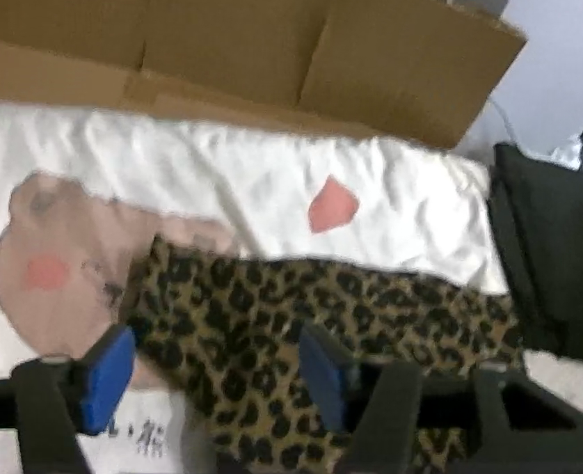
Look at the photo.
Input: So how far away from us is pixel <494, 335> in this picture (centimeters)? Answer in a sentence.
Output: Pixel <494, 335> sits 47.1 centimeters from the camera.
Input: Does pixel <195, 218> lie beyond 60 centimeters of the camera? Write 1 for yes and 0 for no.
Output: 0
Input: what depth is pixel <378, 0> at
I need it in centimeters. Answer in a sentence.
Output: From where the picture was taken, pixel <378, 0> is about 52.8 centimeters away.
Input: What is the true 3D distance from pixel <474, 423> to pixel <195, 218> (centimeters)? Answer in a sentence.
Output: Pixel <474, 423> and pixel <195, 218> are 42.7 centimeters apart.
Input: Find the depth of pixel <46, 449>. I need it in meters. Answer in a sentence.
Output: The distance between the lens and pixel <46, 449> is 0.065 meters.
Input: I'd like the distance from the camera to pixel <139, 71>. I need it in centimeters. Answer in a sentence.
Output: The camera is separated from pixel <139, 71> by 63.5 centimeters.
